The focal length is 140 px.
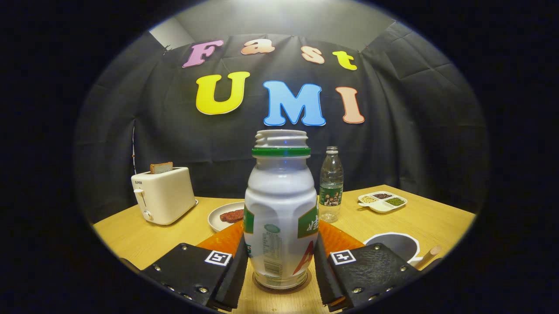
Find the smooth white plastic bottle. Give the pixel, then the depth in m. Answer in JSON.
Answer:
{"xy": [279, 209], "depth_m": 0.078}

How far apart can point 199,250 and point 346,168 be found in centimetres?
83.0

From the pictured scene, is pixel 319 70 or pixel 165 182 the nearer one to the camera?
pixel 165 182

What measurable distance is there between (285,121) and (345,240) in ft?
2.299

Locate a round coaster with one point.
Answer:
[305, 282]

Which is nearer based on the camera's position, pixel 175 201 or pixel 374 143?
pixel 175 201

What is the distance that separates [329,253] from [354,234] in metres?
0.233

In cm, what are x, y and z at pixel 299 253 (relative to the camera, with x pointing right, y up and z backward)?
(1.2, -7.6, -8.4)

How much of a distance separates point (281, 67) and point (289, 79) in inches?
4.71

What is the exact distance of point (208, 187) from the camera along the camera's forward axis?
0.650 m

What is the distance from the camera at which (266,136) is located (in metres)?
0.087

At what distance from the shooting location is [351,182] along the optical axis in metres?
0.790

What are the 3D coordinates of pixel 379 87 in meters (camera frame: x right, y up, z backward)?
(0.700, 0.624, -0.724)

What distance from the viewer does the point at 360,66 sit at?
2.499 ft

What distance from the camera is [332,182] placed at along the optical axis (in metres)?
0.305

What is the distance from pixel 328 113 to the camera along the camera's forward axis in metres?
0.751

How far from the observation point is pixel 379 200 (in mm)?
377

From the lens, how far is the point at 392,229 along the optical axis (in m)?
0.221

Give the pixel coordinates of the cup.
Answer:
(391, 244)

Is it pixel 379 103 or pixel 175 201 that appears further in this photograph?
pixel 379 103
